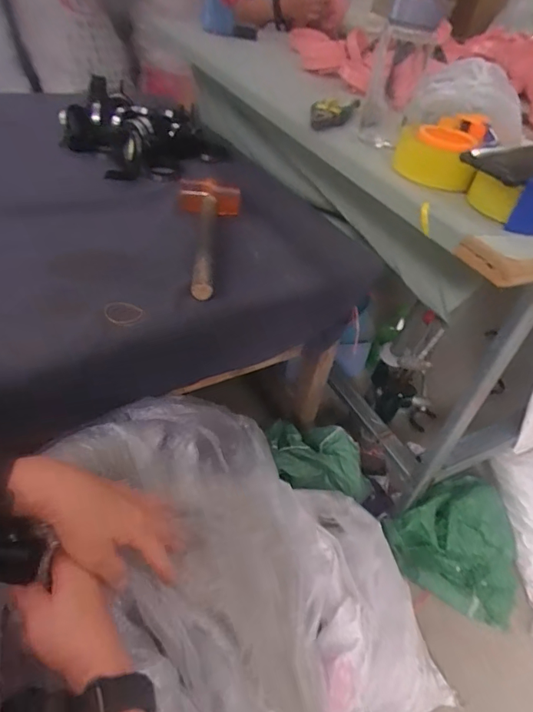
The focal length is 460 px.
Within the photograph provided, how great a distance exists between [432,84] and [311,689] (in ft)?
2.706

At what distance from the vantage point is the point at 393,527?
0.909 meters

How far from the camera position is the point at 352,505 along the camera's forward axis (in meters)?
0.822

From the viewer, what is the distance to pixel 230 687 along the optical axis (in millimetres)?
426

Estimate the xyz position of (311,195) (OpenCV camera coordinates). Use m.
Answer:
(0.094, -0.334, 0.970)

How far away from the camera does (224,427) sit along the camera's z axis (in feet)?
1.984

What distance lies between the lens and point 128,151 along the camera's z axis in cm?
90.7

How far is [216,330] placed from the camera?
0.652 m

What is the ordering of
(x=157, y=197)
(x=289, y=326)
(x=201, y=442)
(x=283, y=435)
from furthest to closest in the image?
(x=283, y=435) > (x=157, y=197) > (x=289, y=326) > (x=201, y=442)

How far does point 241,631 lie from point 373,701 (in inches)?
14.94

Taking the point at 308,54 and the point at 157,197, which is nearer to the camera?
the point at 157,197

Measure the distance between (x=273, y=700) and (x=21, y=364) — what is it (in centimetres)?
42.8

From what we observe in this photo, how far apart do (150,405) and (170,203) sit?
0.365 m

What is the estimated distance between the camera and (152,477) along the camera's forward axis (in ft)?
1.632

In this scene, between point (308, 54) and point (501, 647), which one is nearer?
point (501, 647)

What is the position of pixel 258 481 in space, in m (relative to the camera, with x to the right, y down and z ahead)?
(-0.010, 0.159, 0.587)

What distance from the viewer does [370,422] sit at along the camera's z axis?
980 millimetres

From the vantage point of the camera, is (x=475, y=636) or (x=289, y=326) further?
(x=475, y=636)

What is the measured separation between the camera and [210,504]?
0.518 meters

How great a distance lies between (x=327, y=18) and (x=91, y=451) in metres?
1.424

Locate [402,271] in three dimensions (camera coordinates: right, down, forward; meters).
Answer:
(0.236, -0.147, 0.804)

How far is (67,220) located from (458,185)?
1.771ft

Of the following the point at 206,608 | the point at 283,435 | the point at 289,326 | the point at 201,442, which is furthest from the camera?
the point at 283,435
